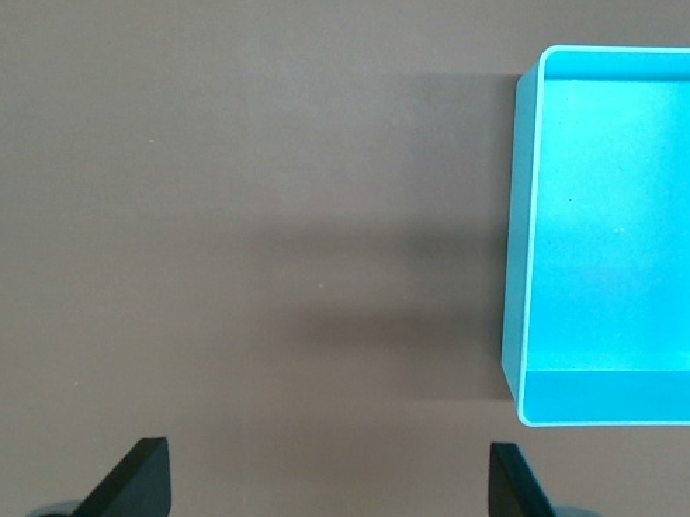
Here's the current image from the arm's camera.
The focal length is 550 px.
**Report the depth value at the blue box located at (648, 235). [millimeters] Just the number.**
533

**How far into the scene is pixel (305, 377), counting from the camera? [millimeters] Just the number.**
576

**Estimate the camera's range to pixel (30, 392). [millimeters] Just the number.**
591

**How far is pixel (207, 408) from me, looking through this camera? [millimeters] Just the number.**
587

**Camera distance of pixel (382, 299)? [millimeters] Just the number.**
557

